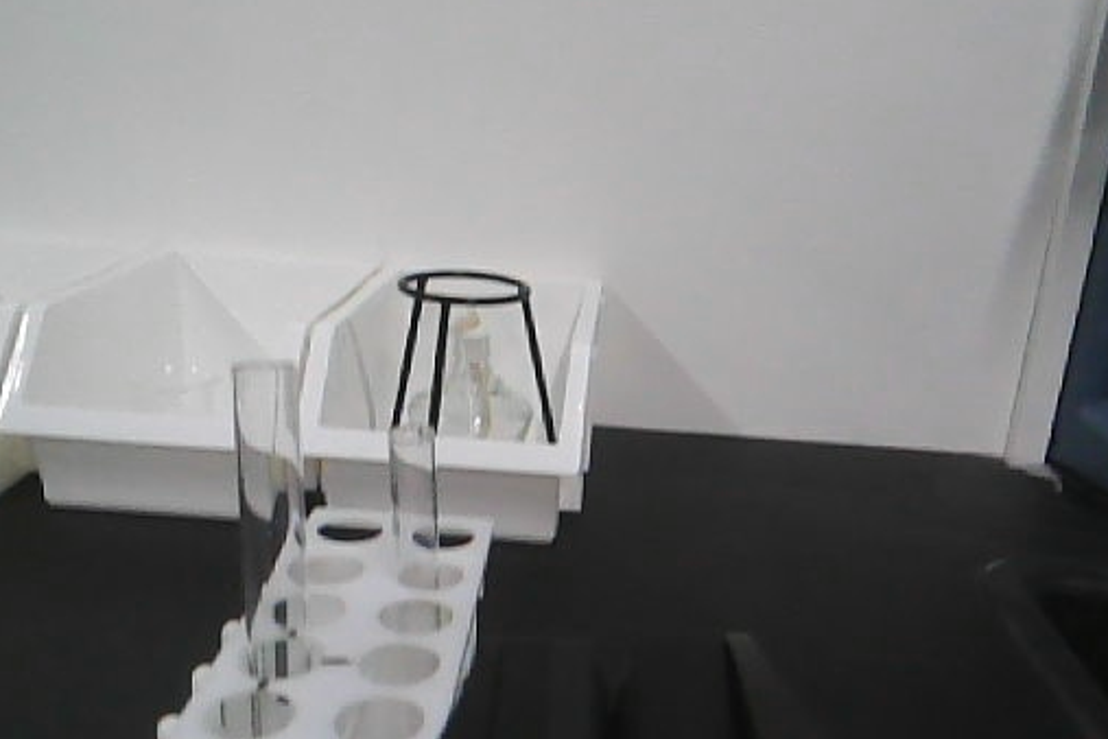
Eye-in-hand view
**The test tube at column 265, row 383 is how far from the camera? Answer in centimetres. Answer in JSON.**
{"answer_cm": 27.0}

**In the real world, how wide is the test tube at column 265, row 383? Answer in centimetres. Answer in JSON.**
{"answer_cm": 1.6}

